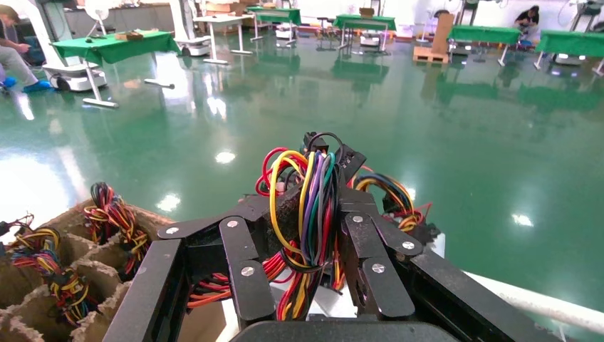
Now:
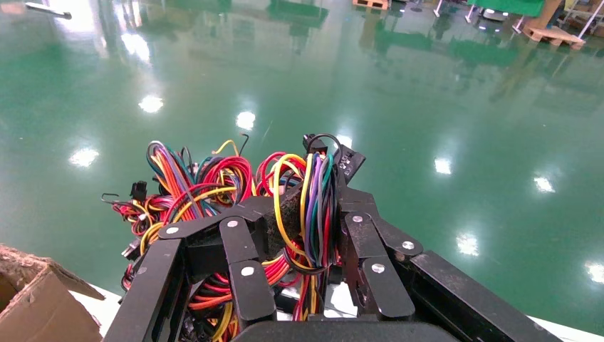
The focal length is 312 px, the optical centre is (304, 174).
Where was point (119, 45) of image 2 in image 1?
[205, 107]
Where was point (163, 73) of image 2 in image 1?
[242, 128]
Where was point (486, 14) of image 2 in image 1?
[559, 59]
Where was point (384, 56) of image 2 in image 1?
[447, 106]
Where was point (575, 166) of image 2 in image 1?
out of view
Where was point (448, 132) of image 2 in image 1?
[522, 178]
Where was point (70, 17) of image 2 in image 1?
[173, 87]
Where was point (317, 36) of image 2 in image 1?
[378, 91]
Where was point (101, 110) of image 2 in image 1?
[192, 159]
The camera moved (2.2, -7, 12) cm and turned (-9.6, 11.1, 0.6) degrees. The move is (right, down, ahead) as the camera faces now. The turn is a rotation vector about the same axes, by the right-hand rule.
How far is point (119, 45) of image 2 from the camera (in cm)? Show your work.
In image 1: (205, 107)
Lens distortion: small
Corrected for the turn = (205, 107) rotated by (9.6, -11.1, -0.6) degrees = (124, 42)
Shift in x = 124 − 119 = 5 px, too small to triangulate
Estimated depth ≈ 297.6 cm
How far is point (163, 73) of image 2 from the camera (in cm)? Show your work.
In image 1: (242, 128)
Lens distortion: small
Corrected for the turn = (242, 128) rotated by (9.6, -11.1, -0.6) degrees = (171, 69)
Shift in x = 171 − 163 = 8 px, too small to triangulate
Estimated depth ≈ 266.7 cm
